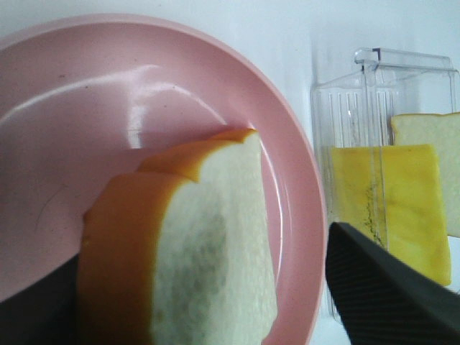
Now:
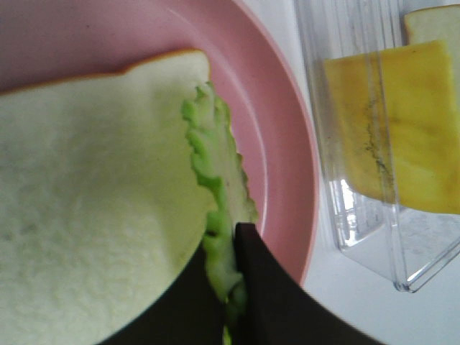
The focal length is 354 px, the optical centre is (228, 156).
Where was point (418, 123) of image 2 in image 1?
[411, 206]
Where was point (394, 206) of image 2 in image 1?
hidden
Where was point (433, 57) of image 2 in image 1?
[424, 156]
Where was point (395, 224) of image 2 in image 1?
hidden
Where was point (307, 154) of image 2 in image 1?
[319, 223]
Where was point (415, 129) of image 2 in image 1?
[408, 211]
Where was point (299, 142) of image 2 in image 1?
[313, 212]
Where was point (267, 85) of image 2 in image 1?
[291, 162]
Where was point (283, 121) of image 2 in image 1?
[301, 193]
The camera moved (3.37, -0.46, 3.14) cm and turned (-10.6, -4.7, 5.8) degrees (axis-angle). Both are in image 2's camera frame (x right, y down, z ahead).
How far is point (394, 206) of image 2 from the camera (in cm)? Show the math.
Same point in image 1: hidden, so can't triangulate
Estimated depth: about 18.6 cm
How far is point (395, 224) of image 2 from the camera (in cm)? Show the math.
Same point in image 1: hidden, so can't triangulate
Estimated depth: about 19.0 cm
